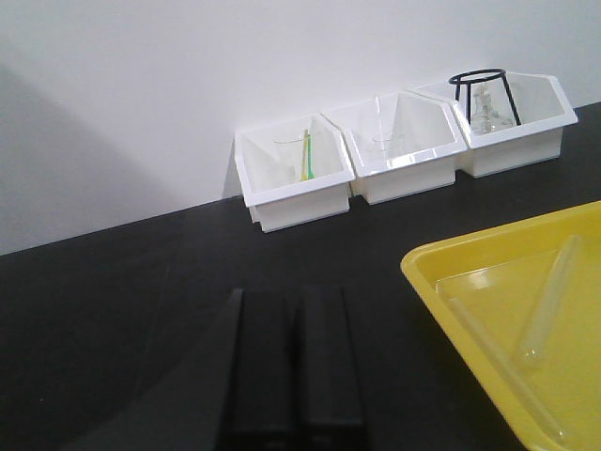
Tell me the distance between the camera and point x=468, y=275. Give it in centimeters. No need to be exact. Return JSON.
=> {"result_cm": 45}
Am I right that point x=46, y=406 is closer to the camera than point x=23, y=255, or not? Return JSON.
=> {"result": true}
What's the range from the camera to point x=274, y=354, in centimeters? No need to be exact. Return JSON.
=> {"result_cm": 9}
I'd like the distance from the camera to point x=566, y=324. Give it in centimeters. No need to be exact. Return JSON.
=> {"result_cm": 37}
Need depth of point x=156, y=67 from the camera. Give it in centimeters. No need to be exact. Return JSON.
=> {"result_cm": 76}
